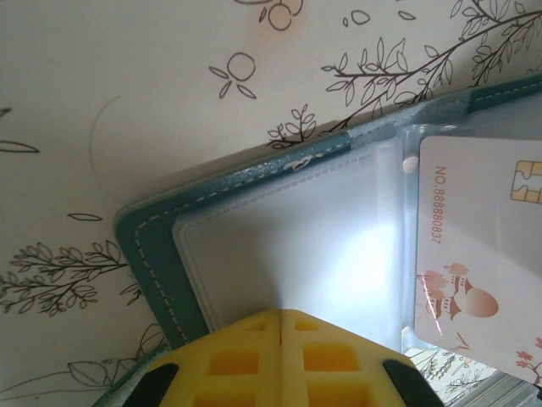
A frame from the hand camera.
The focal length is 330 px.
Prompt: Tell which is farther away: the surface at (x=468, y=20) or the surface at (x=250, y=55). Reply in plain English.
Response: The surface at (x=468, y=20) lies farther out.

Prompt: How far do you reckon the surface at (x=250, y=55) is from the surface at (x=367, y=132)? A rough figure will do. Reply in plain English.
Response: About 35mm.

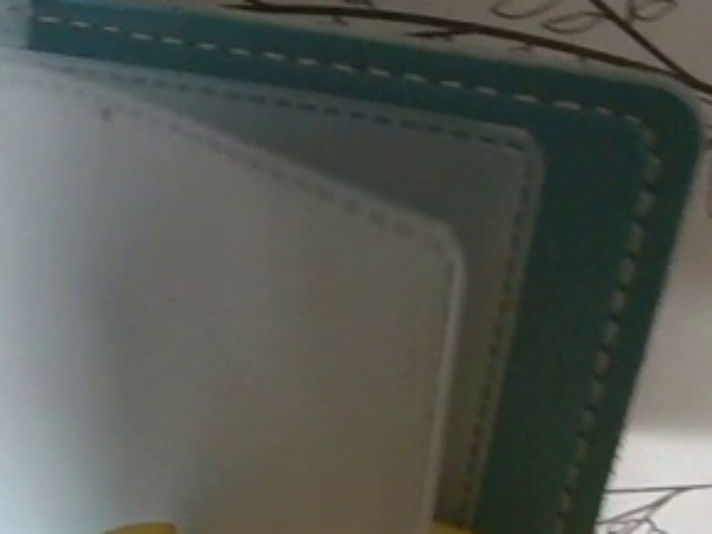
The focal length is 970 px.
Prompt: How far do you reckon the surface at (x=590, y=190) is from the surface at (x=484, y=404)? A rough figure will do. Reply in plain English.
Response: About 23mm.

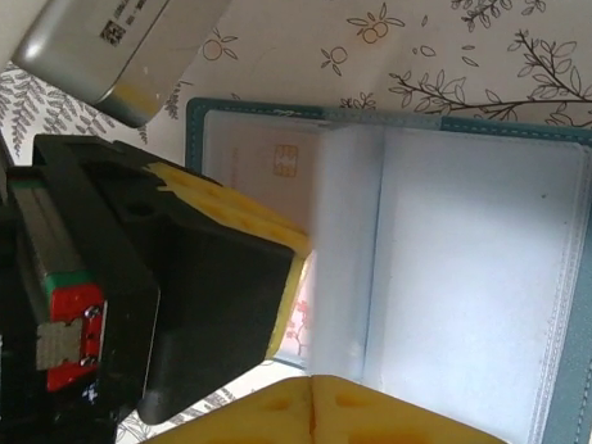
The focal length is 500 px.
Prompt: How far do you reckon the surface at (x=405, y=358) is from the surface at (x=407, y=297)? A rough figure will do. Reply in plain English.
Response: About 24mm.

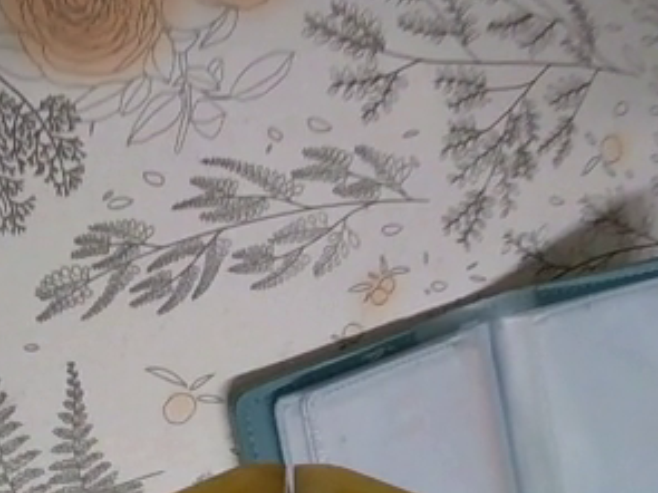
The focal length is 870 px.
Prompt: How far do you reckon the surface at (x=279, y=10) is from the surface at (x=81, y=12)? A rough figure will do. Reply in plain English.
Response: About 52mm.

